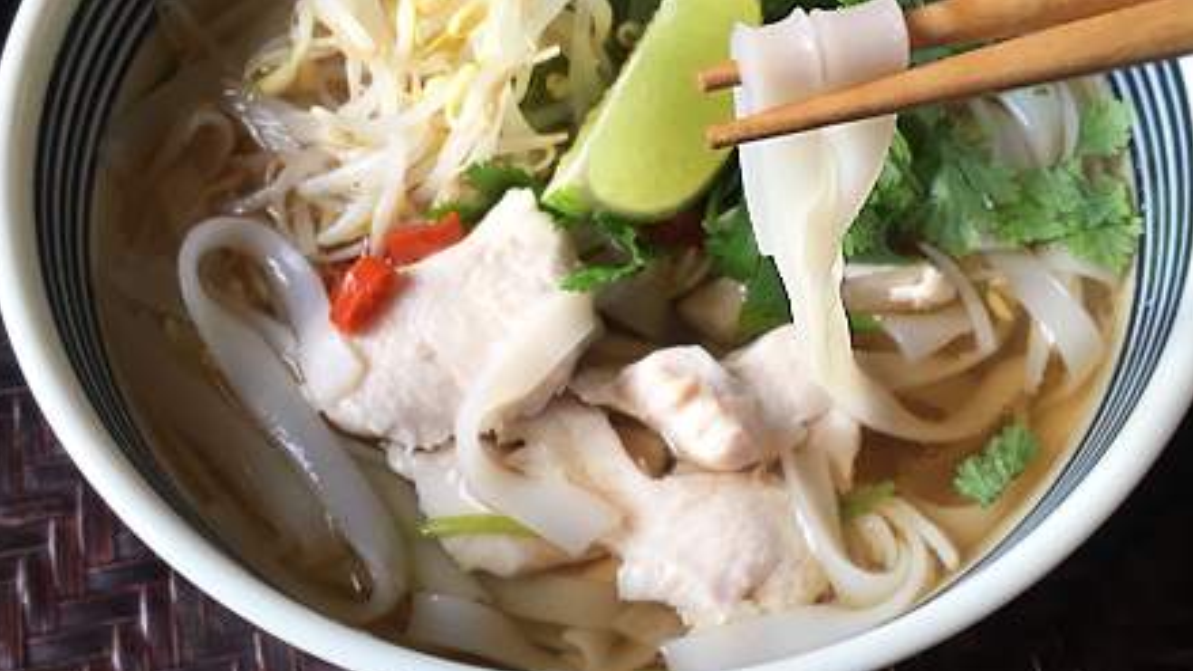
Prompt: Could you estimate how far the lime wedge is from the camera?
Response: ~39.5 centimeters

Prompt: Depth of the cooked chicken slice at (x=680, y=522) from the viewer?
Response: ~37.9 centimeters

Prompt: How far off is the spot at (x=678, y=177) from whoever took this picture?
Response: ~39.4 centimeters

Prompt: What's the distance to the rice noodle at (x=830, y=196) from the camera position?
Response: ~37.2 centimeters

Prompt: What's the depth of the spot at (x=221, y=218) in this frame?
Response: ~40.8 centimeters

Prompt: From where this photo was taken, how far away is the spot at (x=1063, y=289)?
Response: ~39.9 centimeters

